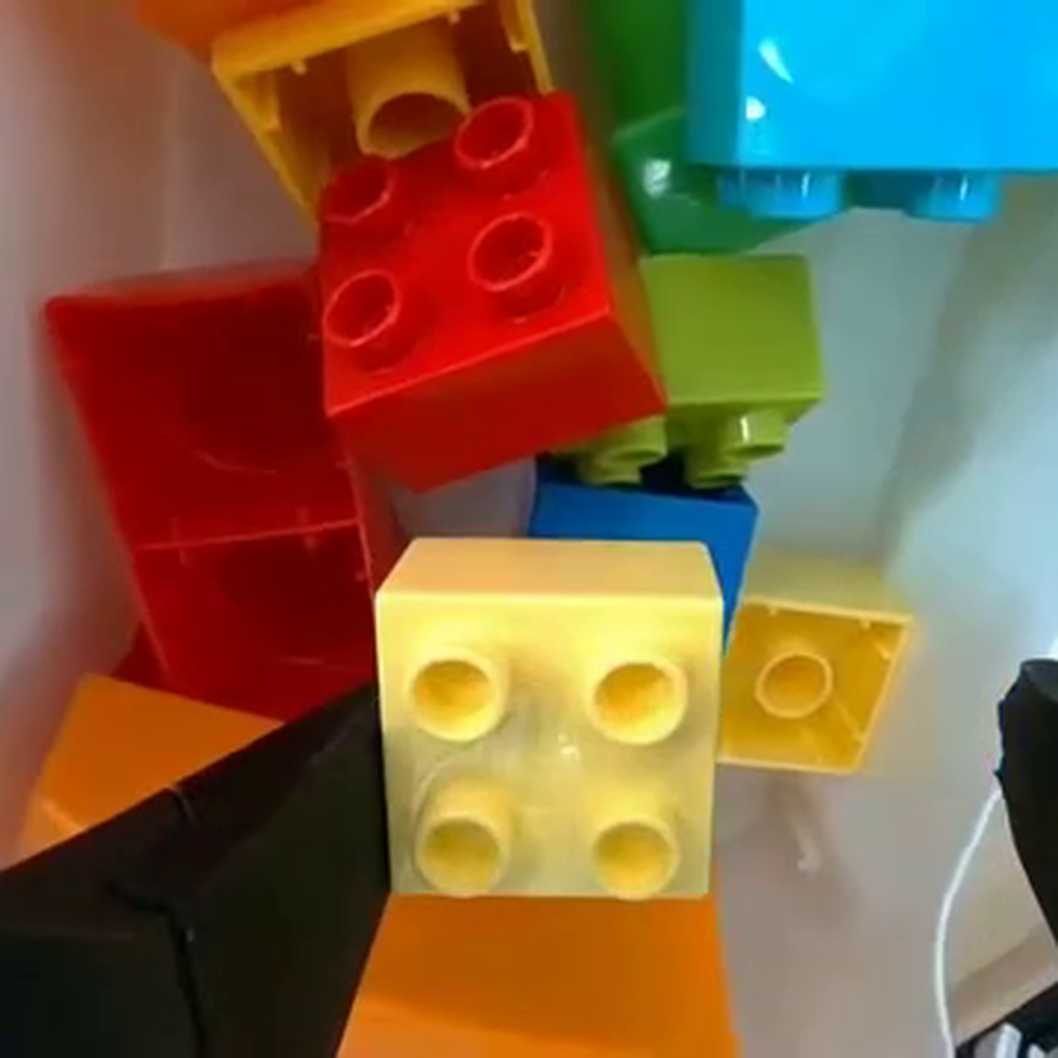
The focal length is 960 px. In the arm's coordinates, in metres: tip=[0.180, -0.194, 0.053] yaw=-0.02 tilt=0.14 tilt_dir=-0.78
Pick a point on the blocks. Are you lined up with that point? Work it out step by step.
Blocks: at (548, 721)
Spot straight below the gripper: (702, 703)
Error right in the picture ~ -0.018 m
Error up in the picture ~ 0.012 m
Picture right, in the arm's axes = (cos(yaw), sin(yaw)) = (cos(-0.02), sin(-0.02)) = (1.000, -0.020)
Picture up, in the arm's axes = (-sin(yaw), cos(yaw)) = (0.020, 1.000)
Move = error right * picture right + error up * picture up = -0.018 * (1.000, -0.020) + 0.012 * (0.020, 1.000) = (-0.018, 0.012) m
Target = tip + move = (0.180, -0.194) + (-0.018, 0.012) = (0.162, -0.182) m
Length of the move = sqrt((-0.018)**2 + 0.012**2) = 0.022 m
Lined up (within 0.02 m)? 0.022 >= 0.02, so no
